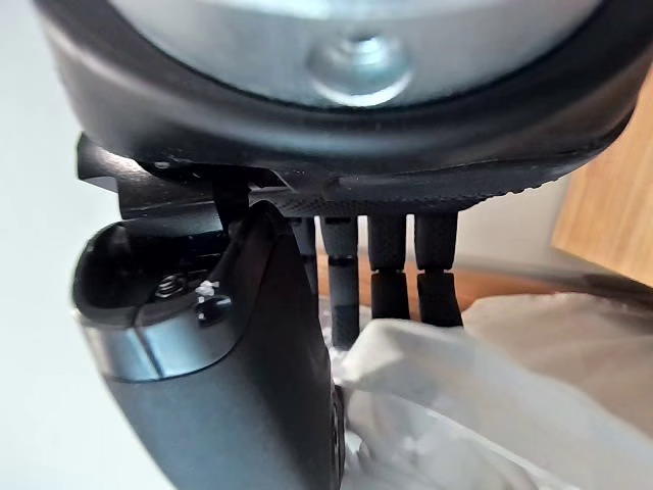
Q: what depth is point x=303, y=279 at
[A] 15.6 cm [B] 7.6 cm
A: [B]
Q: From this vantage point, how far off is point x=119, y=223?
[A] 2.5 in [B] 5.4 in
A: [A]
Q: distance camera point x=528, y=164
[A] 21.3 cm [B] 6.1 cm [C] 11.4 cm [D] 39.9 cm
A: [B]
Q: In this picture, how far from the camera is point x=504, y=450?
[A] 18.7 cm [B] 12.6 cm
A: [B]
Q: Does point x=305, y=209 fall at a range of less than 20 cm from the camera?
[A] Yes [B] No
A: [A]
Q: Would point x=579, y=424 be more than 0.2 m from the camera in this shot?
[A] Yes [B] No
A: [B]
